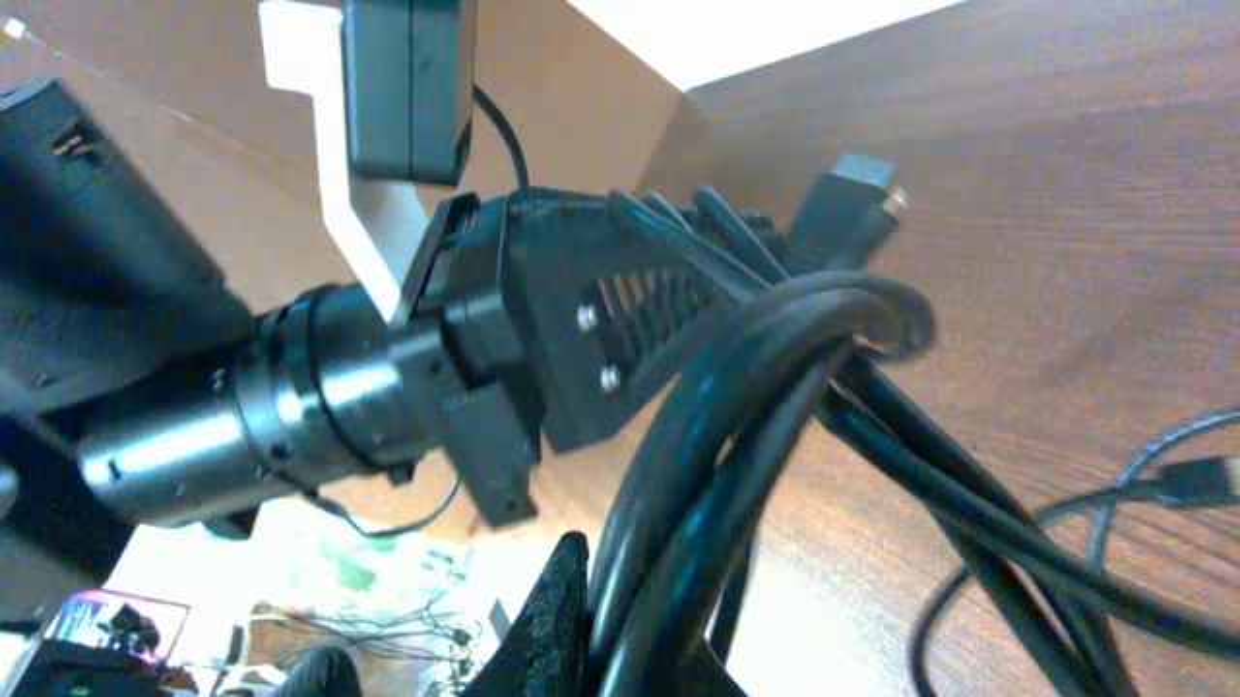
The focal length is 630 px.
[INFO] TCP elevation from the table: 13.6 inches
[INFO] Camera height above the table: 15.9 inches
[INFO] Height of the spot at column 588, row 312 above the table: 13.2 inches
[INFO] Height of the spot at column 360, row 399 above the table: 14.7 inches
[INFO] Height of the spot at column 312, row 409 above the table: 15.1 inches
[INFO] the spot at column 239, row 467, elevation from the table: 15.4 inches
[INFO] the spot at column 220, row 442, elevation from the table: 15.7 inches
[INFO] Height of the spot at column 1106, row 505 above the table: 0.0 inches
